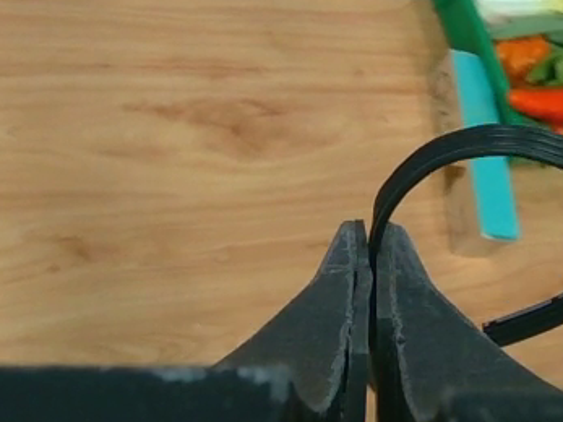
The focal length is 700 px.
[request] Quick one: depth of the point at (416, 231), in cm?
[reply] 61 cm.
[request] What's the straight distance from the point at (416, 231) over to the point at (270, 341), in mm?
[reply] 534 mm.
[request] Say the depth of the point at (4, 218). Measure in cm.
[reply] 50 cm.
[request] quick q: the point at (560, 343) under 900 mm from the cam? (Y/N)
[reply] Y.
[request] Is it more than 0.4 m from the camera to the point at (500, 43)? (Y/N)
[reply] Y.
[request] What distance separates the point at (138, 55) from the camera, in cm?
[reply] 58 cm.
